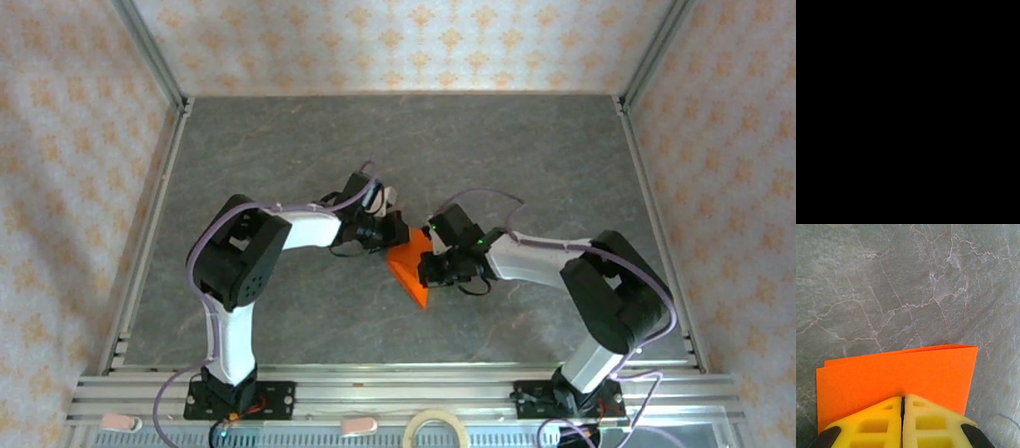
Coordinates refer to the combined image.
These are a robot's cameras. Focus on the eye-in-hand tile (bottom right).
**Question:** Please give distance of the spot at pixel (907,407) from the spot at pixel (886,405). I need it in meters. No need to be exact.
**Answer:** 0.01 meters.

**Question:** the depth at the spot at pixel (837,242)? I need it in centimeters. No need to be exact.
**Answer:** 6 centimeters.

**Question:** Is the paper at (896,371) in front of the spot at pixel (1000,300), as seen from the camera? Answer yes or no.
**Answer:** Yes.

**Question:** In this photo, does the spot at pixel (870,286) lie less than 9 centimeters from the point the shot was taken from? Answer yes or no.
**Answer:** Yes.

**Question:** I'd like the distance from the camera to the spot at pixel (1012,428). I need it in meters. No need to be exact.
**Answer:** 0.27 meters.

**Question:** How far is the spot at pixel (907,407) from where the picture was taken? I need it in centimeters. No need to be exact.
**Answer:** 8 centimeters.

